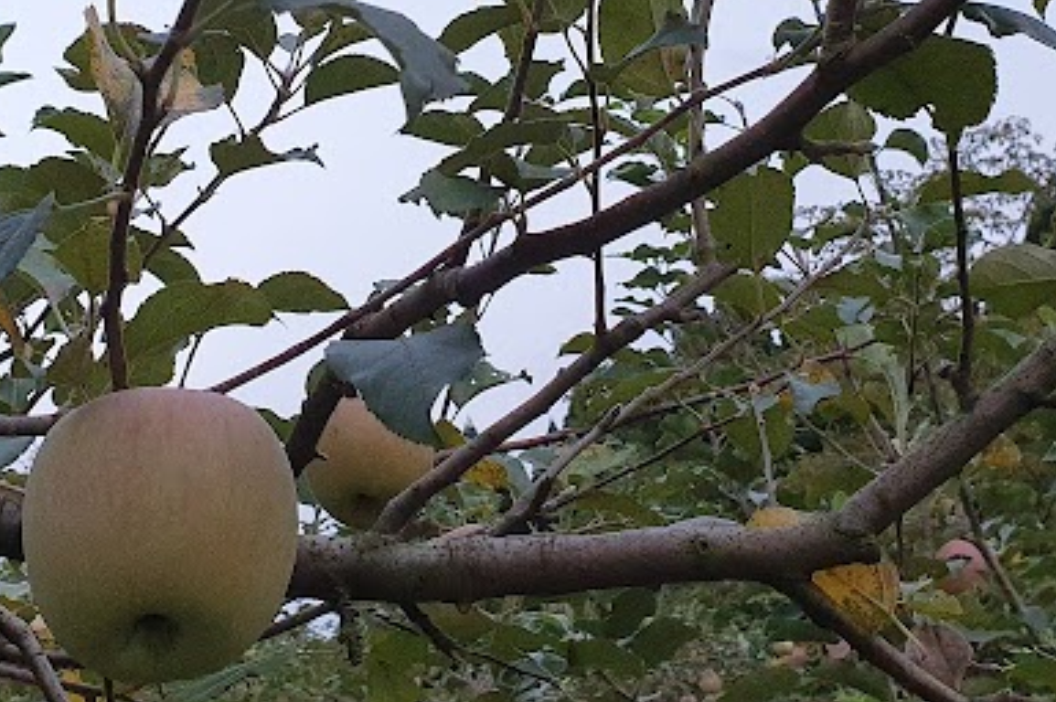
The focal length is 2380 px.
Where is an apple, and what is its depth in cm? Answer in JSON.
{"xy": [160, 533], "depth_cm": 65.8}
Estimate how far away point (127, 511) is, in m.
0.659
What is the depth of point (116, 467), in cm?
66.3
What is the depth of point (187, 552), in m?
0.660
